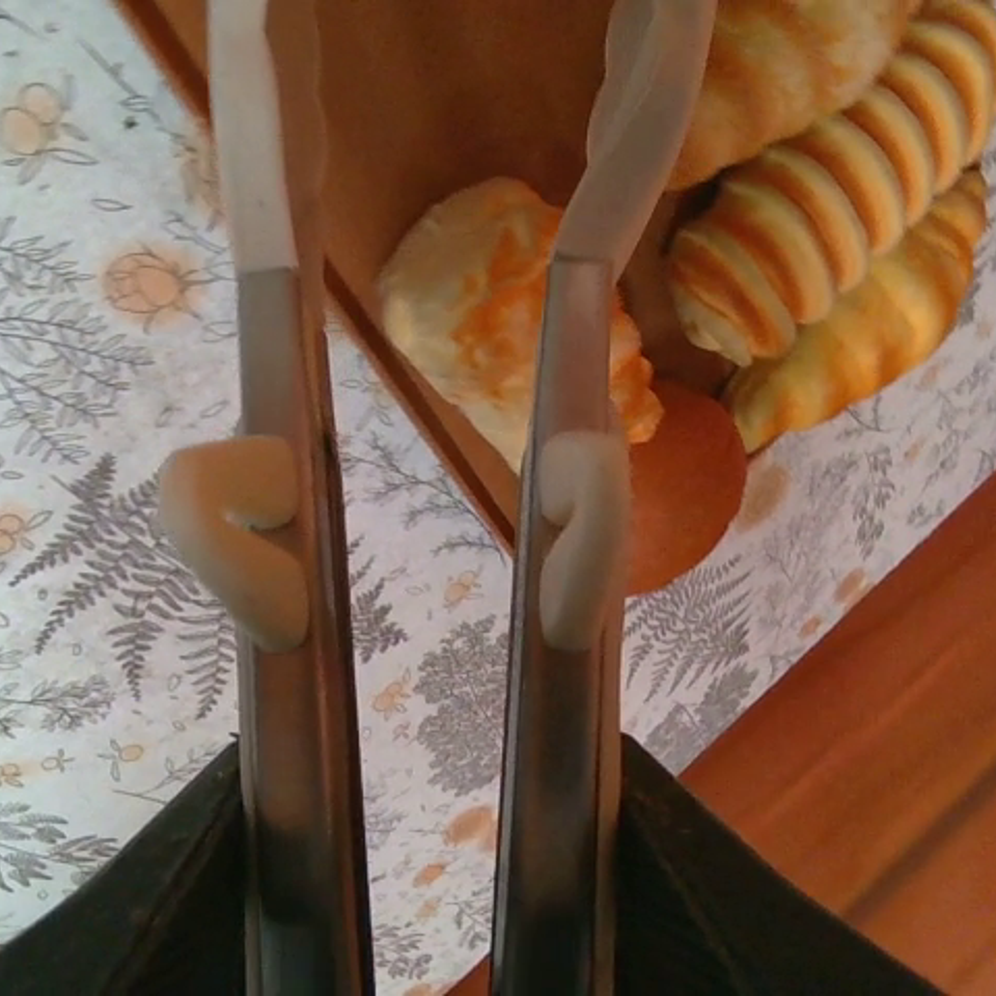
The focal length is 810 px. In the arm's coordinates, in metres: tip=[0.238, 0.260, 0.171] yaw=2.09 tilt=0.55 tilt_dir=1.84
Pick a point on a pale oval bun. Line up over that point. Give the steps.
Pale oval bun: at (503, 312)
Where the gripper would land: (109, 335)
Error right in the image ≈ 0.092 m
Error up in the image ≈ 0.002 m
Image right, in the arm's axes = (cos(yaw), sin(yaw)) = (cos(2.09), sin(2.09)) = (-0.496, 0.868)
Image up, in the arm's axes = (-sin(yaw), cos(yaw)) = (-0.868, -0.496)
Move = error right × image right + error up × image up = 0.092 × (-0.496, 0.868) + 0.002 × (-0.868, -0.496) = (-0.047, 0.079) m
Goal = tip + move = (0.238, 0.260) + (-0.047, 0.079) = (0.191, 0.339) m
Distance to move = √((-0.047)² + 0.079²) = 0.092 m
Lined up before the move (within 0.02 m)? 0.092 ≥ 0.02, so no
